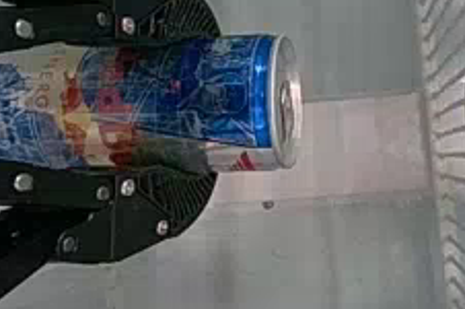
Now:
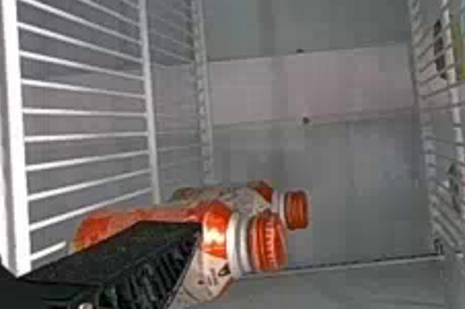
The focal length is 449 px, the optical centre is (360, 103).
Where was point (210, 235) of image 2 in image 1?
out of view
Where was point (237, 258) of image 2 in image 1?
out of view
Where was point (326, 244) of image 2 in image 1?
out of view
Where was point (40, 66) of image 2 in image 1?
out of view
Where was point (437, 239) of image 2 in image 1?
out of view
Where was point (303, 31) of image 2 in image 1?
hidden
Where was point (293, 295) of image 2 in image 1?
out of view
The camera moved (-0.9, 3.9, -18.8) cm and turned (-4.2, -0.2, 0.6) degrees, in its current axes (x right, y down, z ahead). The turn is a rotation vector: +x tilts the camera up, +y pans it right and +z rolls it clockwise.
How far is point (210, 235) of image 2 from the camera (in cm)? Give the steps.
In image 1: out of view, so can't triangulate
Depth by eye: about 28.5 cm
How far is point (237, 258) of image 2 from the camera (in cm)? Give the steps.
In image 1: out of view, so can't triangulate
Depth by eye: about 29.0 cm
